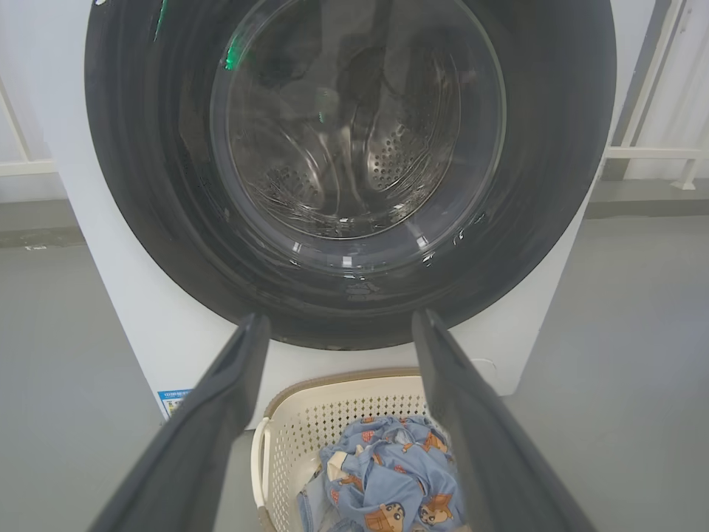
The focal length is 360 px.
| range to the door near x=122, y=185 | 321 millimetres |
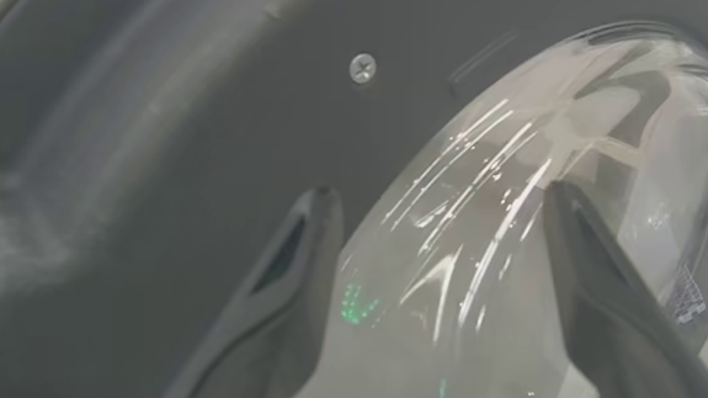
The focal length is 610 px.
| range to the point at x=374, y=56 | 122 millimetres |
